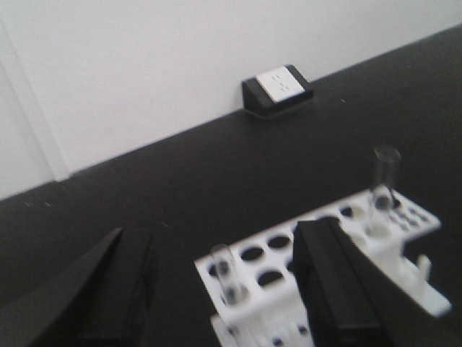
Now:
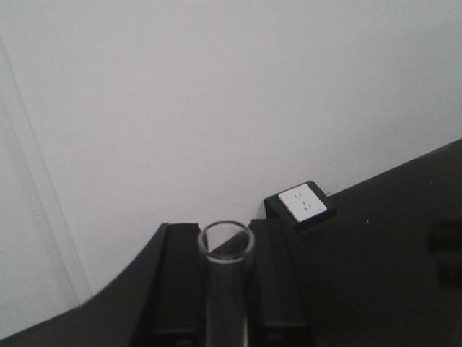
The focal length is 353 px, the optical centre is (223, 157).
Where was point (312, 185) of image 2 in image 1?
[291, 68]
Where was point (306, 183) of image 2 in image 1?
[285, 65]
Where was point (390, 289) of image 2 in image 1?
[359, 151]
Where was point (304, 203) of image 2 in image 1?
[281, 84]
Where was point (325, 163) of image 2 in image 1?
[305, 46]
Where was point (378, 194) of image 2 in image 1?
[357, 79]
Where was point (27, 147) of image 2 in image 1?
out of view
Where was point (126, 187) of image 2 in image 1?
[94, 56]
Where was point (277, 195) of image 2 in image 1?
[254, 77]
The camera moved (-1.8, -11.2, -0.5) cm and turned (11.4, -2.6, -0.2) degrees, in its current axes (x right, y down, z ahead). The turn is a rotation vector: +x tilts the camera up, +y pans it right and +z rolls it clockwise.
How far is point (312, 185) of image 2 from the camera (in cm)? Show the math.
In image 1: (291, 68)
Lens distortion: small
Corrected for the turn = (291, 68) rotated by (-11.4, 2.6, 0.2) degrees = (306, 140)
Shift in y = 140 - 185 = -45 px
Pixels from centre = 140 - 157 = -17 px
Depth = (focal length * move down - pixels from centre * move ahead) / shift = (353 * (-11.2) - (-17) * (-0.5)) / (-45) = (-3953.6 - 8.5) / (-45) = -3962.1 / (-45) = 88.0 cm
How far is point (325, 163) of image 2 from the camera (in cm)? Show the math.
In image 1: (305, 46)
Lens distortion: small
Corrected for the turn = (305, 46) rotated by (-11.4, 2.6, 0.2) degrees = (319, 119)
Shift in y = 119 - 163 = -44 px
Pixels from centre = 119 - 157 = -38 px
Depth = (focal length * move down - pixels from centre * move ahead) / shift = (353 * (-11.2) - (-38) * (-0.5)) / (-44) = (-3953.6 - 19) / (-44) = -3972.6 / (-44) = 90.3 cm
